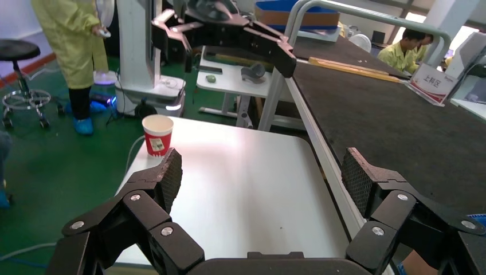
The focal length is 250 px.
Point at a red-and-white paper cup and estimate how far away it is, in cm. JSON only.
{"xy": [157, 133], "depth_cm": 70.4}
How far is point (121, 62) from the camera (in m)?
2.123
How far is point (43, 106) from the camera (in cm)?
229.0
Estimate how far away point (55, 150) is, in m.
1.872
